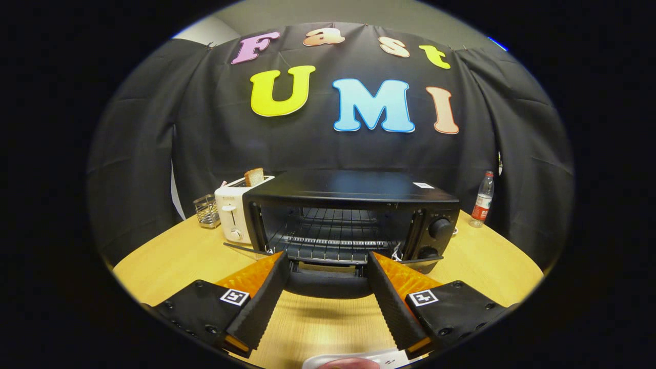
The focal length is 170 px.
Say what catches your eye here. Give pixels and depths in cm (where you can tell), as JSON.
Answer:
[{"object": "wooden tabletop", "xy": [169, 256]}, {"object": "small wire holder", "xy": [206, 211]}, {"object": "plastic bottle", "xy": [482, 200]}, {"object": "white plate", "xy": [384, 356]}, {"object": "white pop-up toaster", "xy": [233, 212], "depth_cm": 31.3}, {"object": "toaster oven", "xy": [351, 221]}]

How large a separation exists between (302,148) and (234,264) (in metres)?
0.53

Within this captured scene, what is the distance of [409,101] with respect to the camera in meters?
0.58

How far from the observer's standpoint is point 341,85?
57.8 centimetres

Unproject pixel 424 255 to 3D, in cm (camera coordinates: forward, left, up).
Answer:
(20.3, -13.9, -12.0)

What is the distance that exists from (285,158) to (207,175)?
1.478ft

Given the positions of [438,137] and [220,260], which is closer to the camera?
[220,260]

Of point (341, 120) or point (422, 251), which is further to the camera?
point (341, 120)

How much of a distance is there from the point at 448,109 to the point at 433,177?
40.8 cm

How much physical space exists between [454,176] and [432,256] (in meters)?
0.67

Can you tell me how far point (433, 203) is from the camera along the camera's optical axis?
0.611ft

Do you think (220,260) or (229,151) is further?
(229,151)

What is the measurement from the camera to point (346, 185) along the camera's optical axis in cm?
26.5

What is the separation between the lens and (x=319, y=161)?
65.1 centimetres

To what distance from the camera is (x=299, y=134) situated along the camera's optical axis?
2.057 feet

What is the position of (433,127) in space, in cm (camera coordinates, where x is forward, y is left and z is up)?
(60.0, -45.7, 31.2)

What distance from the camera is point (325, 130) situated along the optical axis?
0.62 m

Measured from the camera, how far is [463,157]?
2.004 feet
